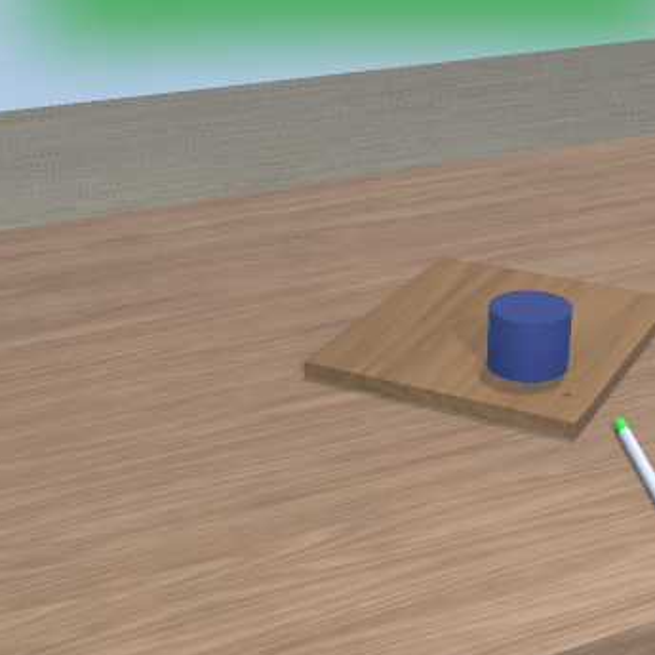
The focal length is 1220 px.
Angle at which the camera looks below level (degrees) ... 24 degrees
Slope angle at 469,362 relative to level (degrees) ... 0 degrees
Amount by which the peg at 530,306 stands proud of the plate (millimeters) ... 40 millimeters
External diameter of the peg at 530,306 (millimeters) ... 51 millimeters
